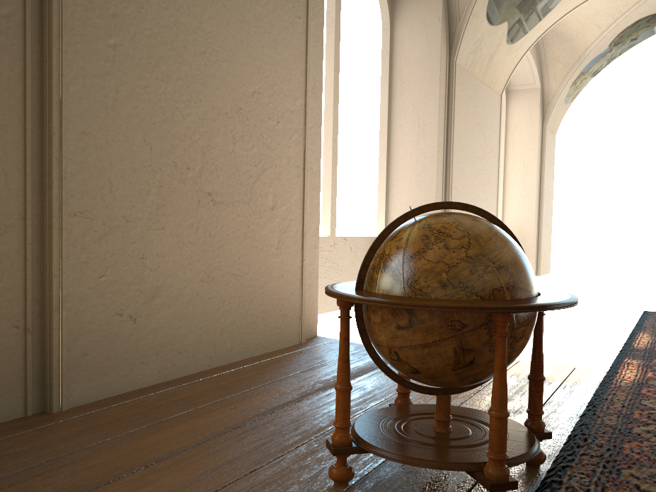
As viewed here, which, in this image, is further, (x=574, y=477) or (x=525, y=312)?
(x=574, y=477)

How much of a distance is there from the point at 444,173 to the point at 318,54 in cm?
437

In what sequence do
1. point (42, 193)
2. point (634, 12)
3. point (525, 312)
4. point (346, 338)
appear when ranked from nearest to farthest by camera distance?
point (525, 312), point (346, 338), point (42, 193), point (634, 12)

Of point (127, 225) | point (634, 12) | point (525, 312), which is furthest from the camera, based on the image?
point (634, 12)

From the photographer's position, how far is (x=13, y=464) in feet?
10.8

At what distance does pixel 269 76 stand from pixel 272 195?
1166mm

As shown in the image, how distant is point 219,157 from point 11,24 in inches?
79.6

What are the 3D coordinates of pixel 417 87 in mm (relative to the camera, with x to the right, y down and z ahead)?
(1537, -2716, 10785)

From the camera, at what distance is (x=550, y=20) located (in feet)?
43.7

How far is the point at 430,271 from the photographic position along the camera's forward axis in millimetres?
2877

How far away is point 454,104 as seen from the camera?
1096cm

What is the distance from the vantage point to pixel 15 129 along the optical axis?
13.2 ft

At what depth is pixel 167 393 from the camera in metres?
4.75

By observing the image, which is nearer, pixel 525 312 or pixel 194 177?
pixel 525 312

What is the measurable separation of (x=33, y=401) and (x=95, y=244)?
1.13 metres

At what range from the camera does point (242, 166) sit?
19.4 feet

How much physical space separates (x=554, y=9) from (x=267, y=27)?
9.03m

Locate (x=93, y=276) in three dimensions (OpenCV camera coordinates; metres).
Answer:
(-1.67, 0.21, 4.47)

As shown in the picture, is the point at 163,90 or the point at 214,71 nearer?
the point at 163,90

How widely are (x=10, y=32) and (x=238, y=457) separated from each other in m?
2.97

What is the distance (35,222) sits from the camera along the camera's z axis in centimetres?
415

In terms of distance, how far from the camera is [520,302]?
277cm

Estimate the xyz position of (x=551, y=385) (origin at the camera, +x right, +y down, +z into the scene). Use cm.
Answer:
(188, 118, 525)
